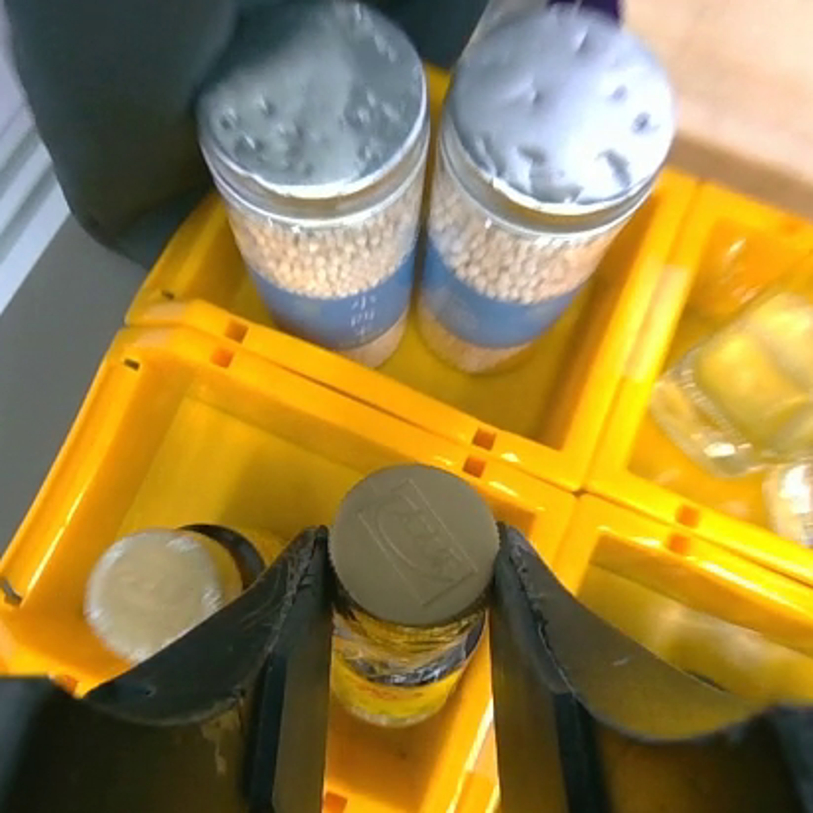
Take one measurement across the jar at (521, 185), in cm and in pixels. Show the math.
Actual span ~ 5.5 cm
Edge pixels: (441, 129), (608, 245)
Span in the image = sqrt((608 - 441)**2 + (245 - 129)**2) = 203 px
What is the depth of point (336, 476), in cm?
31.9
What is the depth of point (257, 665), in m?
0.084
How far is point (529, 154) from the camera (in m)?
0.186
